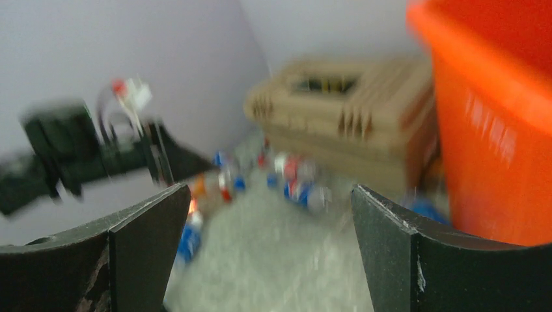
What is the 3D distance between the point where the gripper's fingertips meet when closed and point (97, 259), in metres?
0.086

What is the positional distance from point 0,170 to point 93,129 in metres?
0.118

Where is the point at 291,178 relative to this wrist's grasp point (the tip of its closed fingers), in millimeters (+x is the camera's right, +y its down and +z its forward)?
(32, 38, 533)

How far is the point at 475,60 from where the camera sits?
21.5cm

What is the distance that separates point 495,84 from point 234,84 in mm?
839

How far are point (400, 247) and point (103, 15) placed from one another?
2.714 ft

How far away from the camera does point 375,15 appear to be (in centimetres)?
62.4

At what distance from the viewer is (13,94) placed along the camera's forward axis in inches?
23.49

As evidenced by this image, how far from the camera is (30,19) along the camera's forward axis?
1.945ft

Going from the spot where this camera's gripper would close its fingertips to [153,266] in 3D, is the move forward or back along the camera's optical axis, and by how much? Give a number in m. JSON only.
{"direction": "back", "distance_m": 0.040}

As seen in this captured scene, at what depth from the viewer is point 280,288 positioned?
1.743ft

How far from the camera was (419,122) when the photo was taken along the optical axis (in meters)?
0.452

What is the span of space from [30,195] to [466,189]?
0.560 meters

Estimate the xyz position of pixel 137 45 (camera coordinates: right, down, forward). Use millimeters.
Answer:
(-375, -285, 732)

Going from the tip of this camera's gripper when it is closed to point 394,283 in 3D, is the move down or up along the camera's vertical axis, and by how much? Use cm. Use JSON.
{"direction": "down", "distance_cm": 2.3}

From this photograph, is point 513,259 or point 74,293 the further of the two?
point 74,293

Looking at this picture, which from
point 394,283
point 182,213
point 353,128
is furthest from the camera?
point 353,128

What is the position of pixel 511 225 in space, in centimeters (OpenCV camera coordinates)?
(21.0, 6.4, 25.4)

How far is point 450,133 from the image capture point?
1.127ft

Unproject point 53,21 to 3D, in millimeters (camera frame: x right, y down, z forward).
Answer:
(-502, -294, 617)

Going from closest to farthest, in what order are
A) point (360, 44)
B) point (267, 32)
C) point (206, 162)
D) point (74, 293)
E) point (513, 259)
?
1. point (513, 259)
2. point (74, 293)
3. point (206, 162)
4. point (360, 44)
5. point (267, 32)

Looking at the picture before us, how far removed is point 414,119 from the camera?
0.453 metres

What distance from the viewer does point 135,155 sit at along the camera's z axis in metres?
0.415

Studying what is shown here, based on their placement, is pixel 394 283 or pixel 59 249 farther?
pixel 394 283

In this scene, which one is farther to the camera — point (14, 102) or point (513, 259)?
point (14, 102)

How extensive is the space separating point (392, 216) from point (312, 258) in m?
0.494

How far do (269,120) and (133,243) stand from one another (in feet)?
1.900
